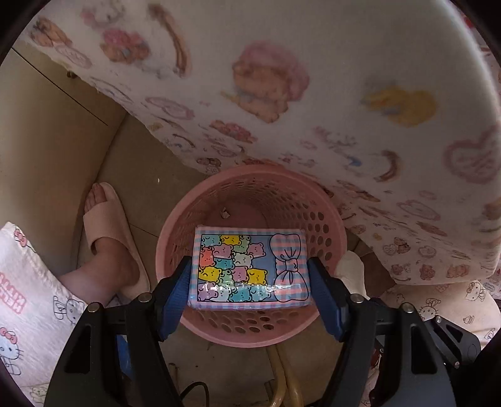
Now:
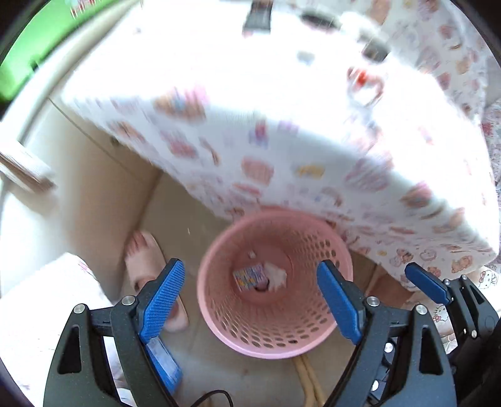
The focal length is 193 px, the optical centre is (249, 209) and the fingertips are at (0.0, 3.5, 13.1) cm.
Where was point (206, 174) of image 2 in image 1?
[169, 99]
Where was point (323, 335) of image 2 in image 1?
[304, 324]
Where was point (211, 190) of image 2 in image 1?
[179, 130]
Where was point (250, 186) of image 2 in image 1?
[238, 129]
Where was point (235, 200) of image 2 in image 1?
[210, 147]
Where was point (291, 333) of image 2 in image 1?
[266, 316]
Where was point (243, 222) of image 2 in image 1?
[221, 177]
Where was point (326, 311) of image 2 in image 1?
[310, 295]
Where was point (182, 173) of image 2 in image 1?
[134, 98]
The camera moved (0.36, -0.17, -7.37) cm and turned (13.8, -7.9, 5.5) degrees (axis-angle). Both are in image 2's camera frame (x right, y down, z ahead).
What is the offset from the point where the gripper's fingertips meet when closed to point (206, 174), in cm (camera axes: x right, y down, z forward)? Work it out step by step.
Match in image 1: (169, 99)
Lens distortion: too large to triangulate
Depth by eye ≈ 18.3 cm
Right of the camera = (x − centre x) × depth ÷ focal length = (206 − 249) × 18.3 ÷ 193 = -4.1 cm
Down from the camera = (y − centre y) × depth ÷ focal length = (174 − 209) × 18.3 ÷ 193 = -3.3 cm
Offset = (right, down, depth) − fingertips = (-4.1, -3.3, 18.3) − (0.0, 3.5, 13.1) = (-4.1, -6.8, 5.2) cm
Would closing now pinch that exact spot? no
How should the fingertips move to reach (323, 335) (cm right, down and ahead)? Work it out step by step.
Match in image 1: (304, 324)
Lens distortion: too large to triangulate
Depth by eye ≈ 24.5 cm
Right of the camera ≈ 12.0 cm
Down from the camera ≈ 20.4 cm
Offset = (right, down, depth) − fingertips = (12.0, 20.4, 24.5) − (0.0, 3.5, 13.1) = (12.0, 16.9, 11.4) cm
Would closing now pinch that exact spot? no
